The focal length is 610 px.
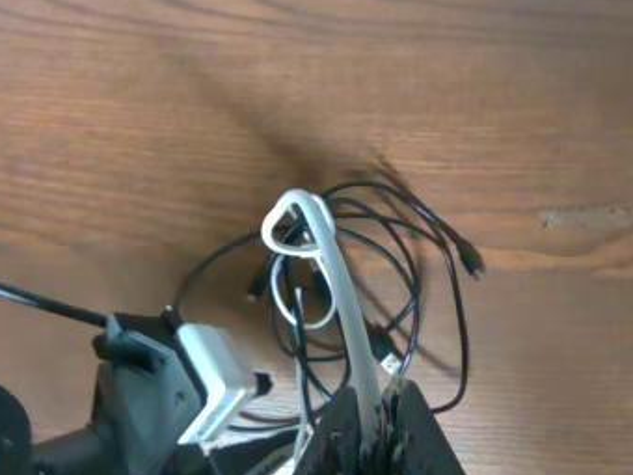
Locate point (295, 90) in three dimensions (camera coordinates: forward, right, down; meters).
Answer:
(0.518, -0.017, -0.126)

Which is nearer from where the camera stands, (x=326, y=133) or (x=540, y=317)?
(x=540, y=317)

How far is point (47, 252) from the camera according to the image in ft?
1.738

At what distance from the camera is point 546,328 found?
1.508 ft

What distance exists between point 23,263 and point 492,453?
41.4 cm

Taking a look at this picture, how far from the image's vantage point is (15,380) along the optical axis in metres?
0.518

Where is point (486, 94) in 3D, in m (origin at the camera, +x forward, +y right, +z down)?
(0.492, 0.143, -0.120)

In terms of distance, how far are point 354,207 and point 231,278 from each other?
0.380 ft

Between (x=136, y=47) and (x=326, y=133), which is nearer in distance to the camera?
(x=326, y=133)

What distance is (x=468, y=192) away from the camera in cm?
48.3

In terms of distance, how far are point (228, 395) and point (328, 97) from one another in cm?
31.0

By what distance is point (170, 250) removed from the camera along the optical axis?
20.23 inches

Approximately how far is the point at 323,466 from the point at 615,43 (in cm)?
51.8

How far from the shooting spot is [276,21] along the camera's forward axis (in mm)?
529

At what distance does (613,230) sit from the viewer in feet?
1.515

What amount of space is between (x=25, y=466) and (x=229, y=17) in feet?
1.371

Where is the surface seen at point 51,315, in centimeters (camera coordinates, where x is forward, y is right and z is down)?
(52.1, -21.9, 6.5)

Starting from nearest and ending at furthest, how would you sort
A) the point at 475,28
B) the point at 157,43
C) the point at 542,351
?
the point at 542,351, the point at 475,28, the point at 157,43

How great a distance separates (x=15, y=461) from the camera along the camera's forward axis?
0.725 feet

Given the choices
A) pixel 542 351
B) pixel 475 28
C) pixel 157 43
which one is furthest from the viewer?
pixel 157 43

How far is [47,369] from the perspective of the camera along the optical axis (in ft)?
1.690

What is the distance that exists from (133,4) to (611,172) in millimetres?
440

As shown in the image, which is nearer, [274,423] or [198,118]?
[274,423]
